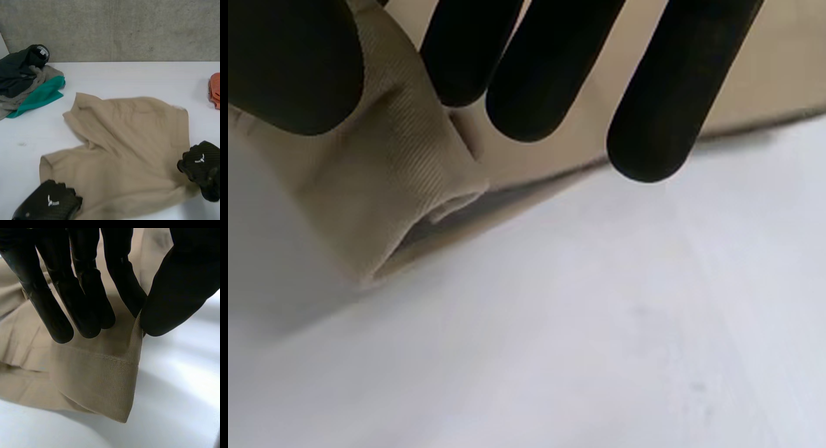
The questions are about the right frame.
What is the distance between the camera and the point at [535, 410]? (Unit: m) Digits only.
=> 0.253
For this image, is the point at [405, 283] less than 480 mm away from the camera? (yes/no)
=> Yes.
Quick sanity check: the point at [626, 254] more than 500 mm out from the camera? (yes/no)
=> No.
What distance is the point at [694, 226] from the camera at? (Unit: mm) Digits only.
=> 339
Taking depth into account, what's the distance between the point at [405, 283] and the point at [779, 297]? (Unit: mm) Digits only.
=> 214
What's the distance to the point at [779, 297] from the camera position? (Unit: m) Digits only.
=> 0.366
